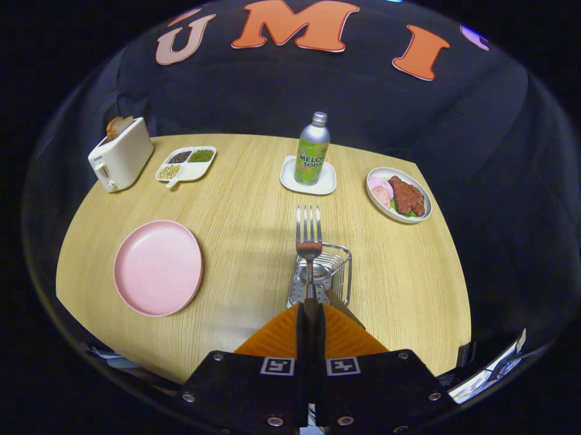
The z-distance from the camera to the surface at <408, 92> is 42.5 cm.
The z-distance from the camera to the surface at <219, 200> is 42.9 cm.
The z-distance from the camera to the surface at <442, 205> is 62.6 cm.
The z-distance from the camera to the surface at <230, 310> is 28.0 cm.
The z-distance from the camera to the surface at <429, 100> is 42.2 cm.
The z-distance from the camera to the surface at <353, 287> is 31.7 cm.
